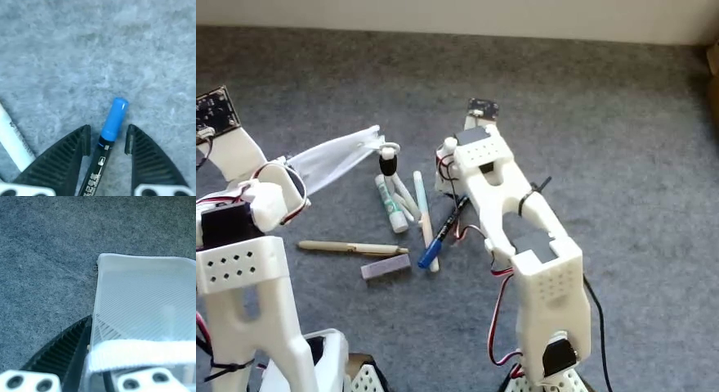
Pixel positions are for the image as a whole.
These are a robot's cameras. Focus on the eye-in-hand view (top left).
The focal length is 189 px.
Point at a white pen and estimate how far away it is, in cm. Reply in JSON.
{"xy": [2, 129], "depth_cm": 11.6}
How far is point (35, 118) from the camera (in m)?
0.12
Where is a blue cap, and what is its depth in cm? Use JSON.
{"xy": [113, 116], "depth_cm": 11.2}
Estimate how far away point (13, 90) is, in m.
0.12
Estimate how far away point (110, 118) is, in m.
0.11
